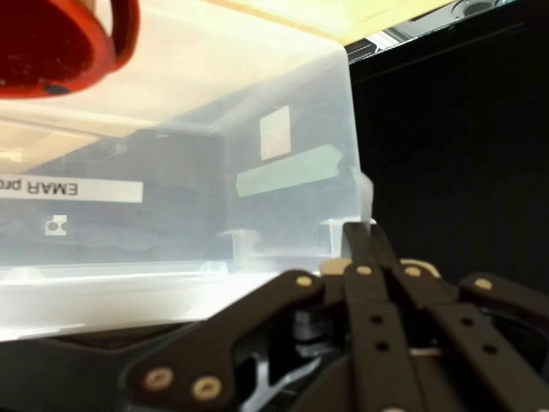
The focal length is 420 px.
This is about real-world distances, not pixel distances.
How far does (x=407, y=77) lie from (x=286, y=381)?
1.843 ft

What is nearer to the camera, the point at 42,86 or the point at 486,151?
the point at 42,86

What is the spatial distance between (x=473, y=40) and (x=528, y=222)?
239mm

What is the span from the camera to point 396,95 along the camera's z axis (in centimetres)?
60.2

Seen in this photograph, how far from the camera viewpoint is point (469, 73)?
0.528m

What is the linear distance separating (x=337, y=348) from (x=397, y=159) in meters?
0.510

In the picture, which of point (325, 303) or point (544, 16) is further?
point (544, 16)

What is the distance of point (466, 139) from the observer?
1.738 ft

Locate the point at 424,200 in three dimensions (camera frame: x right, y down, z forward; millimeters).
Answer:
(204, -7, 566)

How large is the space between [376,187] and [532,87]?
0.764 ft

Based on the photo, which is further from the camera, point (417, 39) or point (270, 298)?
point (417, 39)

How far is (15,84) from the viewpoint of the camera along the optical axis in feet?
0.458

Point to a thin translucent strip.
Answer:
[365,197]

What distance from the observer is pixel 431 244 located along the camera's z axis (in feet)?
1.822

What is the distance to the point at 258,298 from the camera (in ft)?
0.364

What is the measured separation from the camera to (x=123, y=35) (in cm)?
15.4

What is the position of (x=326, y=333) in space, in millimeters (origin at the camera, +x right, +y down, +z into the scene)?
(15, 37, 123)

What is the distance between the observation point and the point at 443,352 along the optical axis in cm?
9.3
